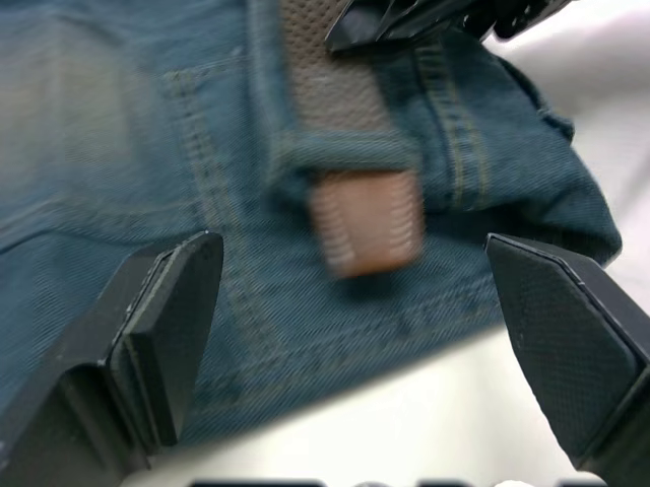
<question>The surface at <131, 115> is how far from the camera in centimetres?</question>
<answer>17.7</answer>
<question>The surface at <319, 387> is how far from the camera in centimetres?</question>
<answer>13.5</answer>
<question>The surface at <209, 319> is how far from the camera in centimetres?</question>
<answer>8.8</answer>
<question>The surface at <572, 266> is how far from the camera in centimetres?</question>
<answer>7.3</answer>
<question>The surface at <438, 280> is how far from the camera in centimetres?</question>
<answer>15.0</answer>
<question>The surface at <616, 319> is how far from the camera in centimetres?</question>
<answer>6.1</answer>
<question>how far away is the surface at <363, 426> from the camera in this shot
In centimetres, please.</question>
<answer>13.6</answer>
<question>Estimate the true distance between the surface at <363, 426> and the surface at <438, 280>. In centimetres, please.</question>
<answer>5.9</answer>
